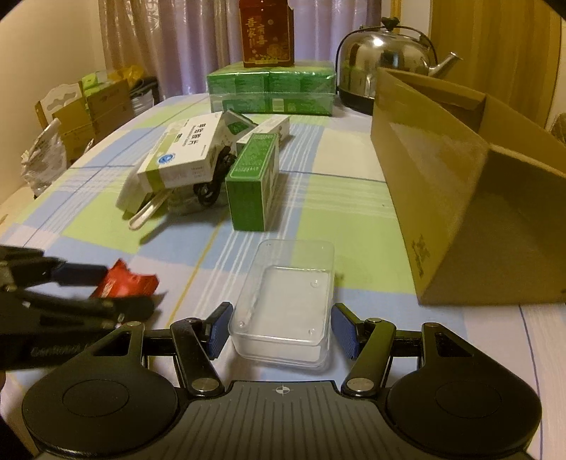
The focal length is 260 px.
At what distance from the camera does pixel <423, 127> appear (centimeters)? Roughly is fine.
18 cm.
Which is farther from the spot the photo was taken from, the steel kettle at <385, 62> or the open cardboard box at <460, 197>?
The farther one is the steel kettle.
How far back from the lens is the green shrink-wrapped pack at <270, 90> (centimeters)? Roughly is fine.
The green shrink-wrapped pack at <270, 90> sits about 47 cm away.
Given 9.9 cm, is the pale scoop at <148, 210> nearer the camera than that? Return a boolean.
False
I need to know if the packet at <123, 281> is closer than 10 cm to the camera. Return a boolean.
False
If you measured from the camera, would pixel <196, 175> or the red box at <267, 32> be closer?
It's pixel <196, 175>.
